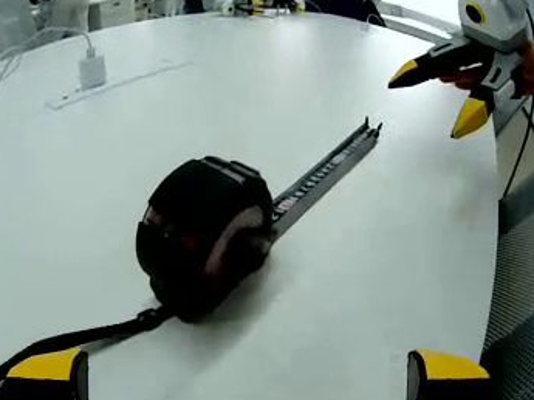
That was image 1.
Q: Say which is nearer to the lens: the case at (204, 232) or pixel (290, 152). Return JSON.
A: {"estimate": "case at (204, 232)"}
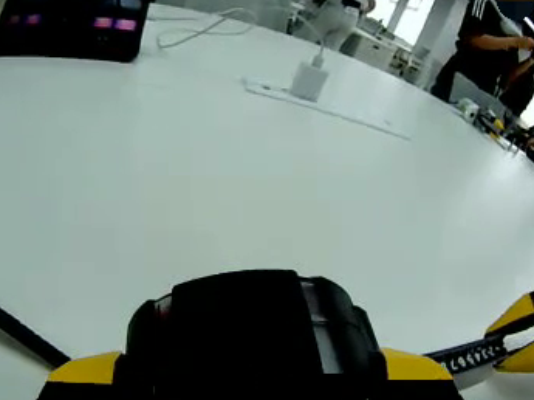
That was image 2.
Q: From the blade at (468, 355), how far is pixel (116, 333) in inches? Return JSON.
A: {"estimate_in": 8}
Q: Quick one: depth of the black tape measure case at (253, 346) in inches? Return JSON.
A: {"estimate_in": 3}
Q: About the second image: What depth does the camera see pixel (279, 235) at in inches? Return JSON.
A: {"estimate_in": 9}
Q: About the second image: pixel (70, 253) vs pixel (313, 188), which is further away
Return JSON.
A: {"estimate": "pixel (313, 188)"}
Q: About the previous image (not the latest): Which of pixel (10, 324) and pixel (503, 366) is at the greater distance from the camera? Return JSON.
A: {"estimate": "pixel (503, 366)"}
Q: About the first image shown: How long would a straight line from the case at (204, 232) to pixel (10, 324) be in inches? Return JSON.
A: {"estimate_in": 6}
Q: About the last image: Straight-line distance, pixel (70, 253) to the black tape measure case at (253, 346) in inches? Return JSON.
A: {"estimate_in": 5}
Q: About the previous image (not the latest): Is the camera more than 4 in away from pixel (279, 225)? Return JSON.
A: {"estimate": true}
